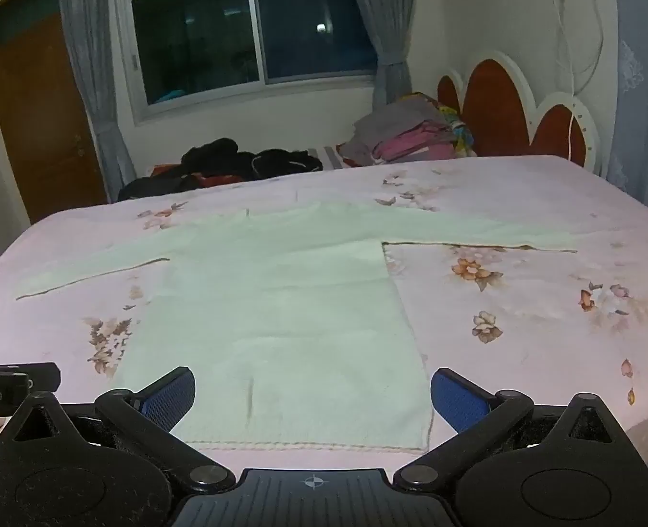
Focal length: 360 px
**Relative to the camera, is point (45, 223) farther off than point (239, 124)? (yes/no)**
no

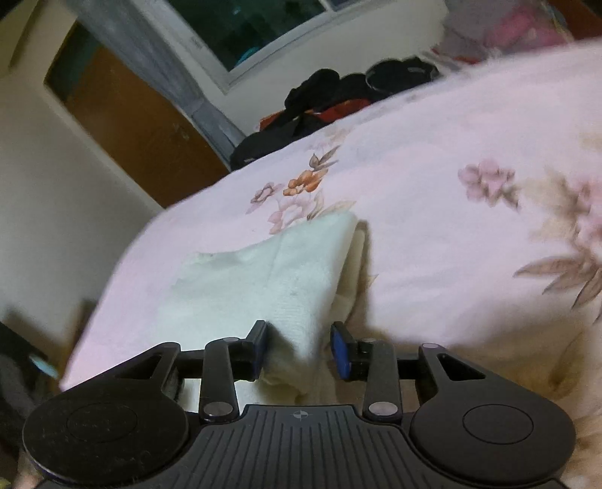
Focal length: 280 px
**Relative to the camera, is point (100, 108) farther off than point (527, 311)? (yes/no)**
yes

